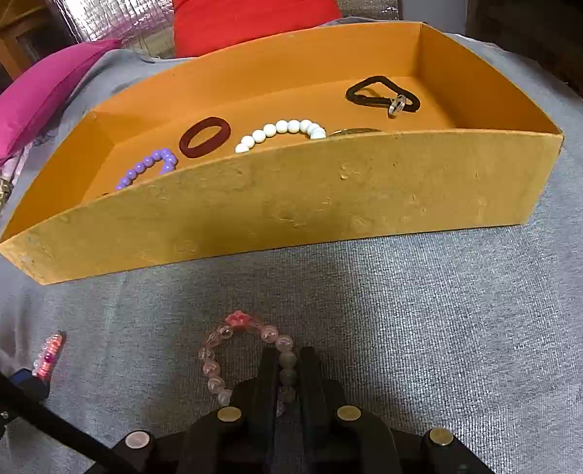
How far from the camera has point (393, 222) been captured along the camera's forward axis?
0.135m

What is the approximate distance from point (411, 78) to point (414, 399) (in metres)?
0.275

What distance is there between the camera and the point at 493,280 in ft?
0.392

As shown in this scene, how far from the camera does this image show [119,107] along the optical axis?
27.2cm

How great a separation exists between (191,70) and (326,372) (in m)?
0.284

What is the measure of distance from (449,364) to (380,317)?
37 mm

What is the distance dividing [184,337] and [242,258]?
51 millimetres

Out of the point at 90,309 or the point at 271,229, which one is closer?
the point at 271,229

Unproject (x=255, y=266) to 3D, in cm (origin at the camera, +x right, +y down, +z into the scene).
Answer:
(-1.9, 1.5, 15.2)

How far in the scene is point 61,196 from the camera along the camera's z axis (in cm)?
22.9

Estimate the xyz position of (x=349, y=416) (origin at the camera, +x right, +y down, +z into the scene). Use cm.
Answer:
(1.7, 5.1, 7.3)

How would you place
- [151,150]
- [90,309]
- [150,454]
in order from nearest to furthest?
[150,454] < [90,309] < [151,150]

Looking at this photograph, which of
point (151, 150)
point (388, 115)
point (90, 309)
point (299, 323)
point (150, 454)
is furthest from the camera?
point (151, 150)

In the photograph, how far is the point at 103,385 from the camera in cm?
12.8

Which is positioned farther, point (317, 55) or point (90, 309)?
point (317, 55)

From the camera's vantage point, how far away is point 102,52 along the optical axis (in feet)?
1.558

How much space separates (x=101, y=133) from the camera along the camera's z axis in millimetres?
286

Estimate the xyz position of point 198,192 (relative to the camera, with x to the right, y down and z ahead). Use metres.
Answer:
(-0.039, -0.020, 0.121)

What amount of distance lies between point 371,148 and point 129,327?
15.4cm

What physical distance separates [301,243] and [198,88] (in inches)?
8.60

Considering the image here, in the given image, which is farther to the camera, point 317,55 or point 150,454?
point 317,55

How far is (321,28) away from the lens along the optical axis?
220 millimetres

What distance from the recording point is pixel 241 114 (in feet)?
0.849
